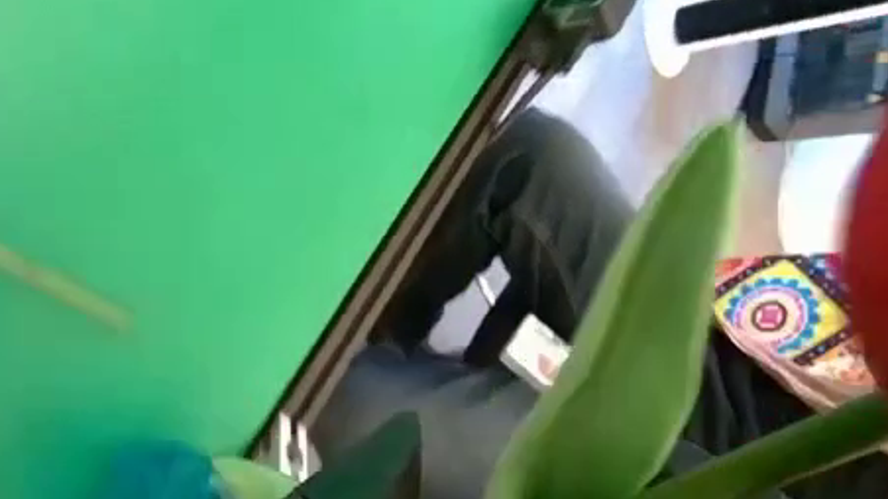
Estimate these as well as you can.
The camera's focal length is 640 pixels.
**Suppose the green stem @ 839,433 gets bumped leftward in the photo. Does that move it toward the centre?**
Yes

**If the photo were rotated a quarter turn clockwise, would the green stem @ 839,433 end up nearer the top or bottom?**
Bottom

